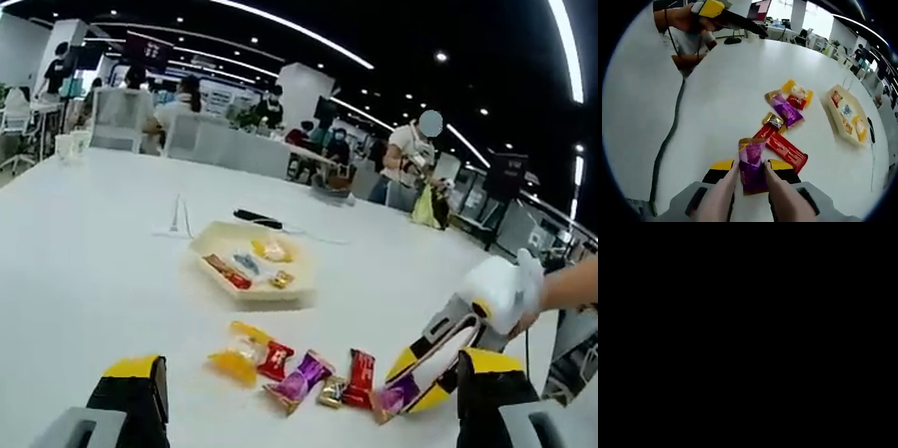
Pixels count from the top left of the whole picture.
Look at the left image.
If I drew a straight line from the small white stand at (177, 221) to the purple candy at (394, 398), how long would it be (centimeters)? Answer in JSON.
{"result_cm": 47.6}

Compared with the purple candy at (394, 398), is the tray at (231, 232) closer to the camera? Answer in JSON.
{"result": false}

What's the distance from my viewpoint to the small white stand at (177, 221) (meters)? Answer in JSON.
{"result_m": 0.481}

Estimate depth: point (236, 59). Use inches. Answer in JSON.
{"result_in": 193.0}

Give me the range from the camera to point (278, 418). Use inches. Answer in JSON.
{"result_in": 7.5}

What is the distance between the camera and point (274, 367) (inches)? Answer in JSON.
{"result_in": 9.5}

